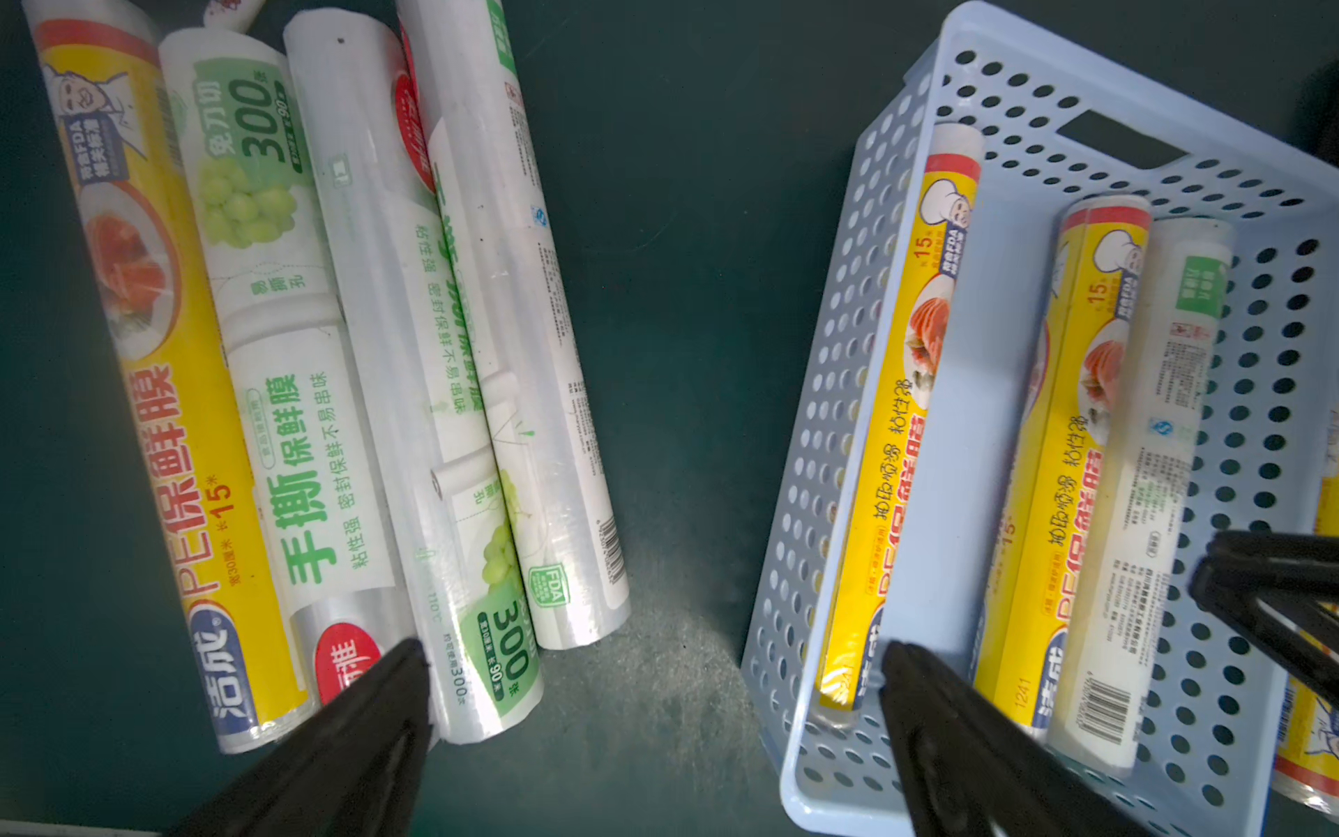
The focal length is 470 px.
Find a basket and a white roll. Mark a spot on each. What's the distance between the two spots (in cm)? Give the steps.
Basket: pixel (1001, 77), depth ≈ 22.3 cm
White roll: pixel (490, 196), depth ≈ 20.4 cm
Offset in the image plane ≈ 24.5 cm
Depth offset = 22.3 - 20.4 = 1.9 cm
Distance = √(offset in the image plane² + depth offset²) = √(24.5² + 1.9²) = 24.6 cm
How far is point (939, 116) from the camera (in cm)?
25.5
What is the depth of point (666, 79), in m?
0.264
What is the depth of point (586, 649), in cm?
25.7
